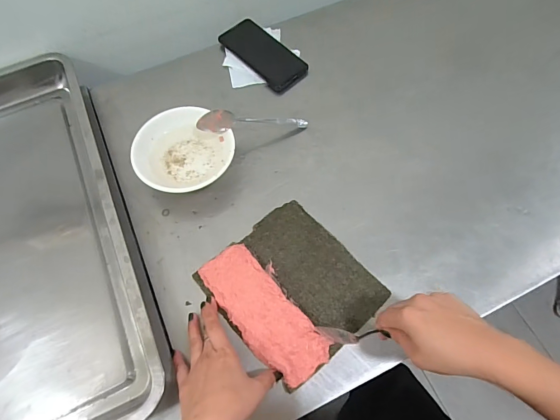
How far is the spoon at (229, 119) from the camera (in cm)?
56.0
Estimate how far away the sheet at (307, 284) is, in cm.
47.2
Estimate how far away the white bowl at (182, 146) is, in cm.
53.3
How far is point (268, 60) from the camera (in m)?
0.65
